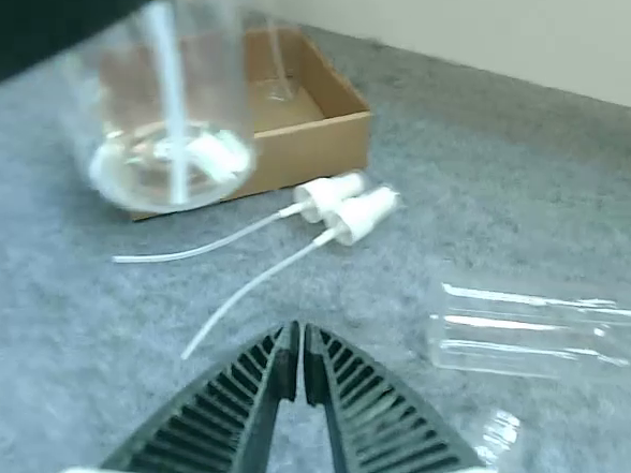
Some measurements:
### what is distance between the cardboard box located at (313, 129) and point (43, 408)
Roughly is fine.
Around 19 cm.

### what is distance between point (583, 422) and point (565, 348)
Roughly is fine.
Around 4 cm.

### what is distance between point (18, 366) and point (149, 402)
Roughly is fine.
Around 6 cm.

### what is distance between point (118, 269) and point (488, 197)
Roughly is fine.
Around 22 cm.

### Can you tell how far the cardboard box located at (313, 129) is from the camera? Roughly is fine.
I'd estimate 28 cm.

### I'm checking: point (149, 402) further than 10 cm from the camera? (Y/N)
Y

